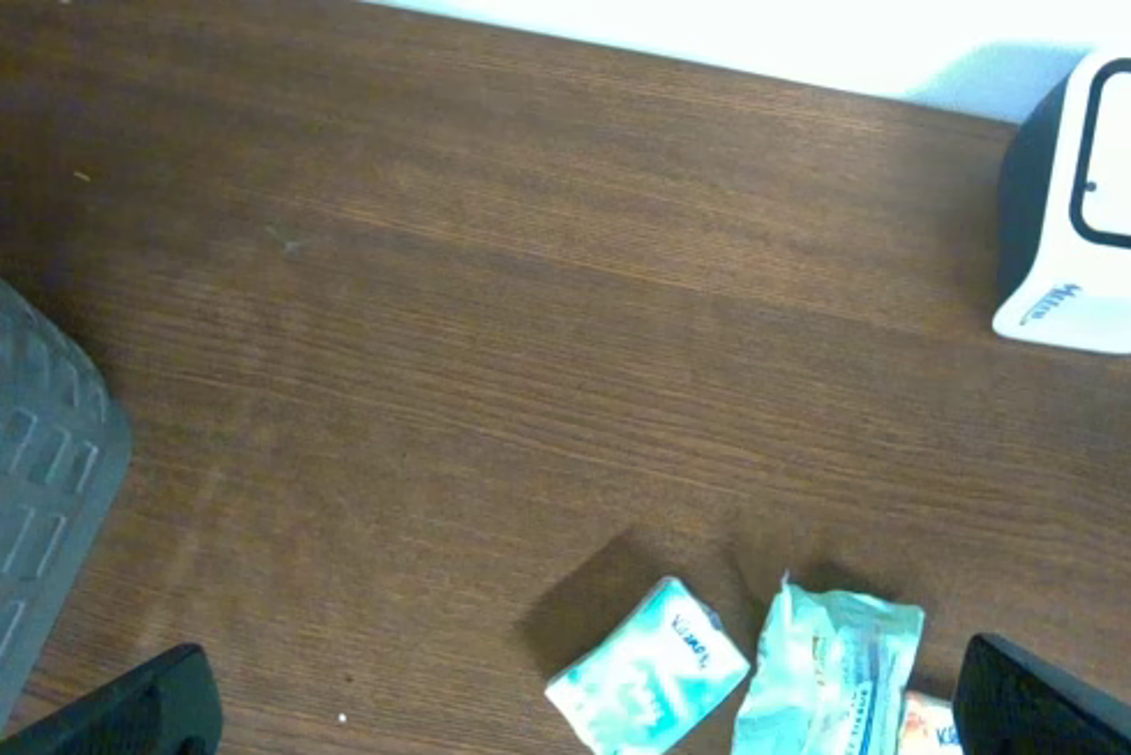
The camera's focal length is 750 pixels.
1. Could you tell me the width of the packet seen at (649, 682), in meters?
Best guess: 0.05 meters.
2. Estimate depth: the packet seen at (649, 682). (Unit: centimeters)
32 centimeters.
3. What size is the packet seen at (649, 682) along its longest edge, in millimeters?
My estimate is 77 millimeters.
